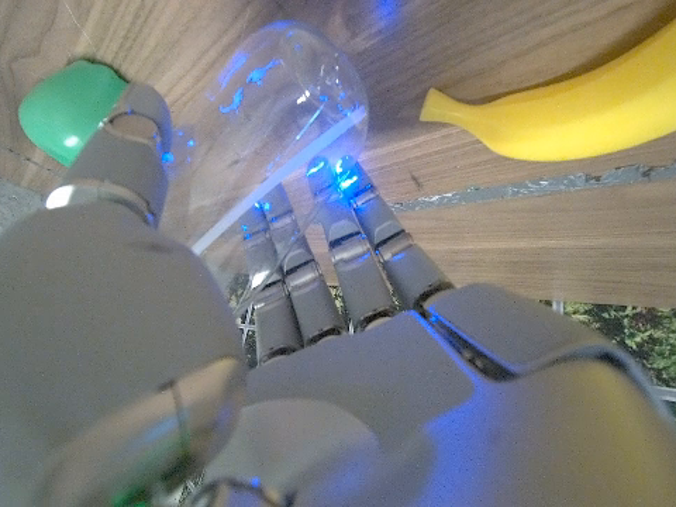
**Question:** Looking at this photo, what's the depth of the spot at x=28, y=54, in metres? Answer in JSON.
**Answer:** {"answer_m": 0.239}

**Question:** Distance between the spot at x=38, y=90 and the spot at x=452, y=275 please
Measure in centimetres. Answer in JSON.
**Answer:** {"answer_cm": 44.9}

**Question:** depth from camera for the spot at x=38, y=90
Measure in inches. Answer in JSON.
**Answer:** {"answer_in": 8.1}

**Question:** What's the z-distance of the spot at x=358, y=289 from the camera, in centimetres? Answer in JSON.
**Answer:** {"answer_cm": 11.0}

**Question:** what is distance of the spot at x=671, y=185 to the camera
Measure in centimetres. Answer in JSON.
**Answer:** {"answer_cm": 20.9}

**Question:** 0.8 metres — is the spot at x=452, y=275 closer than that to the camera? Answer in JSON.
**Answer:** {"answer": true}

